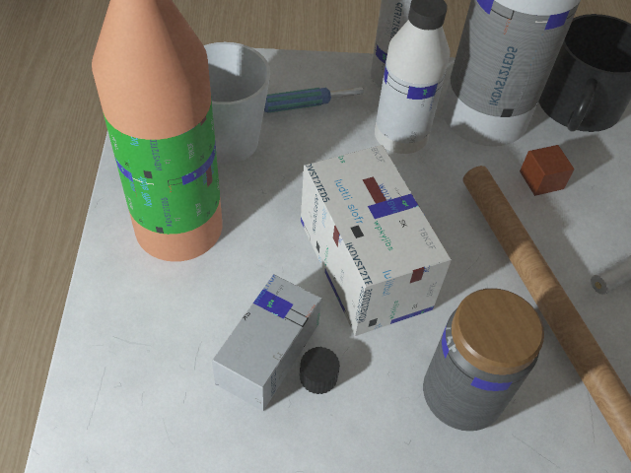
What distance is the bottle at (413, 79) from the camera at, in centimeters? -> 61.6 cm
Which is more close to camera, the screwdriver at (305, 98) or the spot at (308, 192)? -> the spot at (308, 192)
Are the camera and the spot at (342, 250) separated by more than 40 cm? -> yes
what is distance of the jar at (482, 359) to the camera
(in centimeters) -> 44.6 cm
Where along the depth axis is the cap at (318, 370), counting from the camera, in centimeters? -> 53.3 cm
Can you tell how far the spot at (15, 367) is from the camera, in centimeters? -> 123.0 cm
